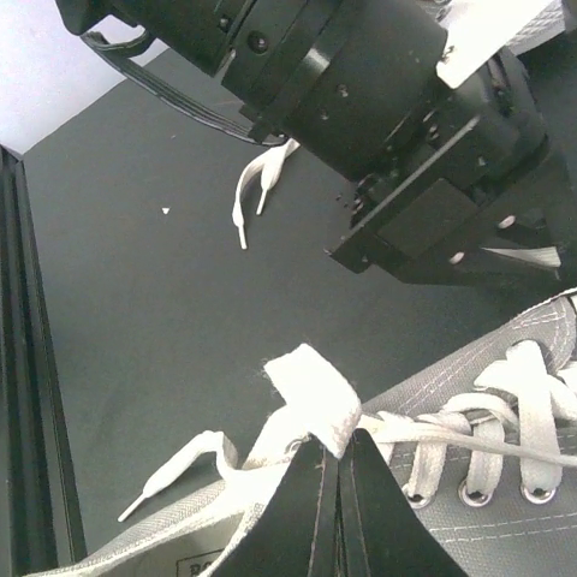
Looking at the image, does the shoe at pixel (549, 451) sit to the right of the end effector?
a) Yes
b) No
a
